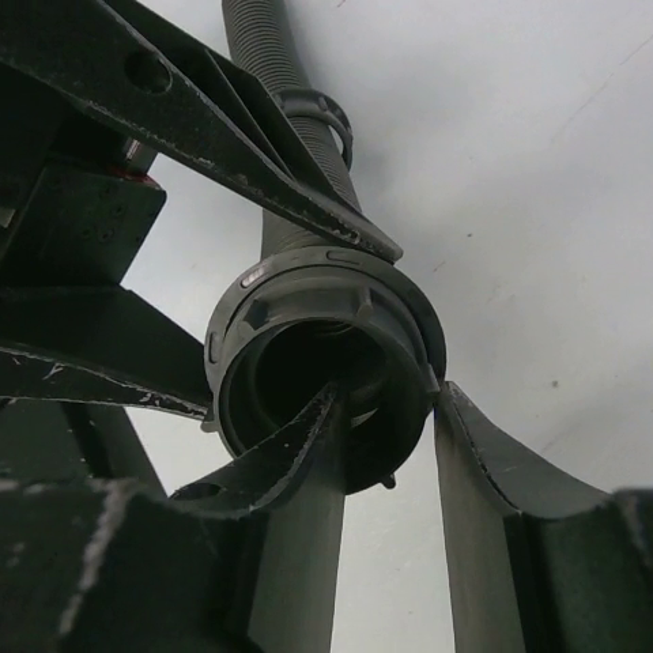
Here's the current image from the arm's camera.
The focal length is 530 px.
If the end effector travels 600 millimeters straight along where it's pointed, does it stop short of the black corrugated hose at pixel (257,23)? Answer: No.
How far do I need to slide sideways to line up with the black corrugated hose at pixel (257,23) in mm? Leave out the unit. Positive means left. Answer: 98
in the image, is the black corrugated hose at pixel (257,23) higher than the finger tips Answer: Yes.
